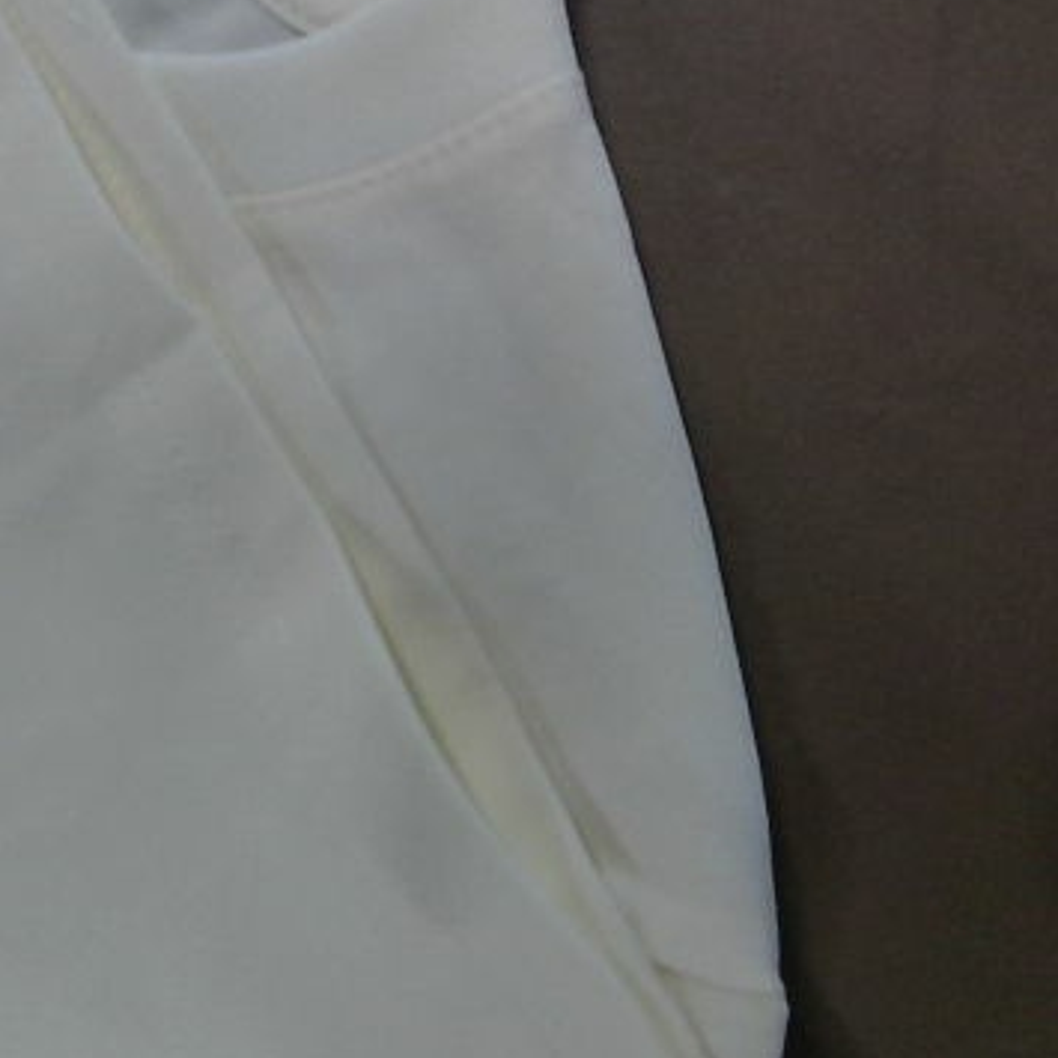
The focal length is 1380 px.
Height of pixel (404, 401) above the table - 0.000 m
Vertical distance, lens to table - 0.177 m
